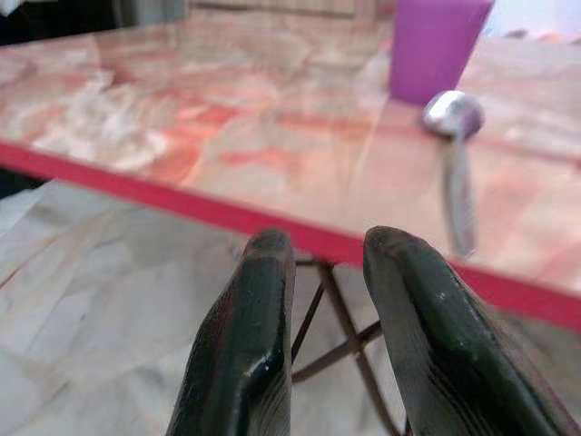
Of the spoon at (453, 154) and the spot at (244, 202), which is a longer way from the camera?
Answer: Given the spoon at (453, 154) and the spot at (244, 202), the farther one from the lens is the spoon at (453, 154).
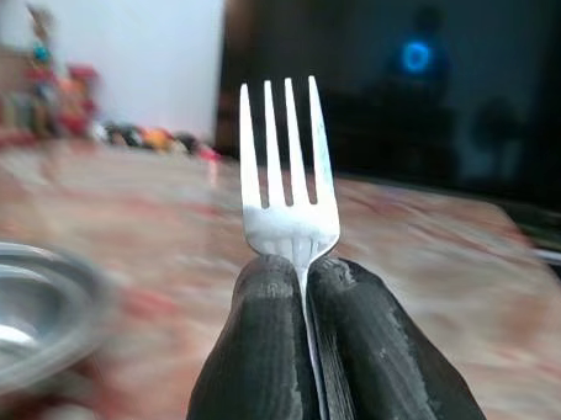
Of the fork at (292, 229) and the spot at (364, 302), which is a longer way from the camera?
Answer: Given the fork at (292, 229) and the spot at (364, 302), the farther one from the lens is the fork at (292, 229).
